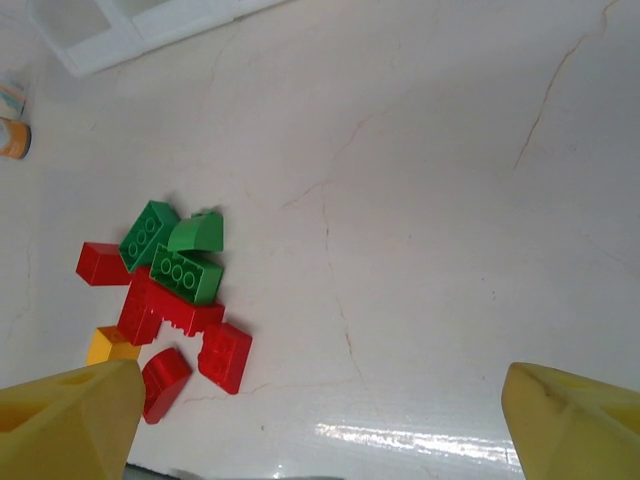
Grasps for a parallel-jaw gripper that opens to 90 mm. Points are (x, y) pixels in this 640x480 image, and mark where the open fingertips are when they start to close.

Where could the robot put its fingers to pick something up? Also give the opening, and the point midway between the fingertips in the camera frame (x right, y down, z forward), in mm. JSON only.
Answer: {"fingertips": [[213, 403], [245, 304]], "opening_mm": 85, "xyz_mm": [-69, 89, 304]}

